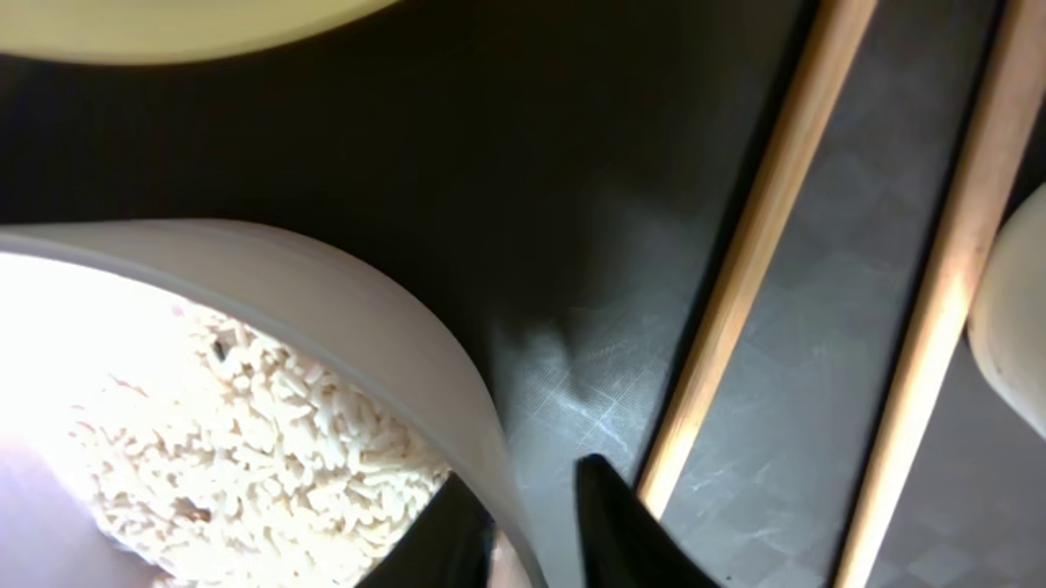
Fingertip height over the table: 0.02 meters
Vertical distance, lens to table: 0.09 meters
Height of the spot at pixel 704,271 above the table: 0.00 meters
